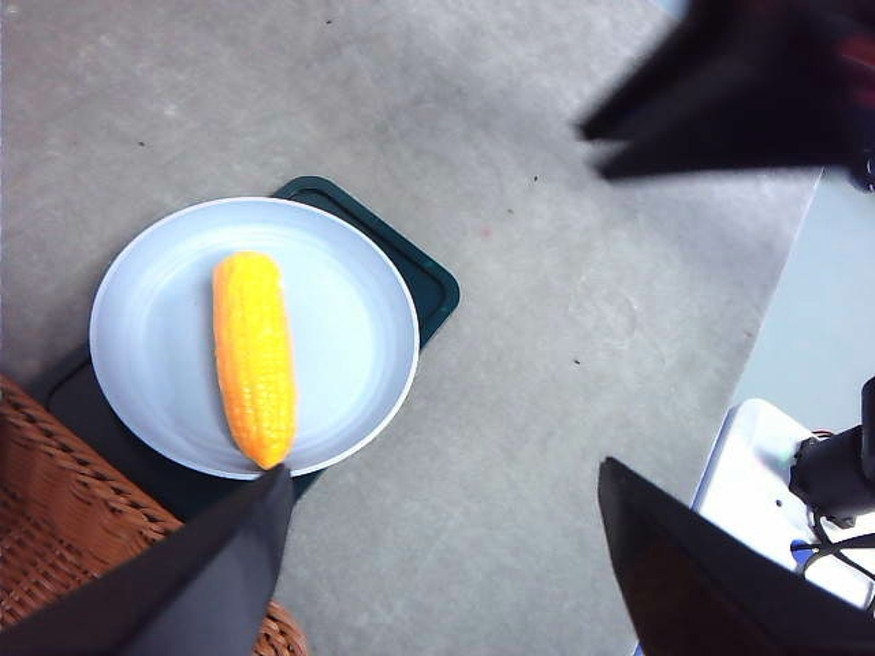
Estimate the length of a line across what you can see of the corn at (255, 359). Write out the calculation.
True size ~ 4.5 cm
Opposite edges: (216, 363), (291, 356)
Apparent size = sqrt((291 - 216)**2 + (363 - 356)**2) = 75 px
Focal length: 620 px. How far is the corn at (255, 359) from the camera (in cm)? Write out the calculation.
Depth = focal length * true size / apparent size = 620 * 4.5 / 75 = 37.2 cm
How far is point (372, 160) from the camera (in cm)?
53.9
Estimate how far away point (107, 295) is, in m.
0.386
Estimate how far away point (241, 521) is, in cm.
9.6
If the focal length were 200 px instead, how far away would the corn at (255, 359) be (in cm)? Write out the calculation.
Depth = focal length * true size / apparent size = 200 * 4.5 / 75 = 12.0 cm
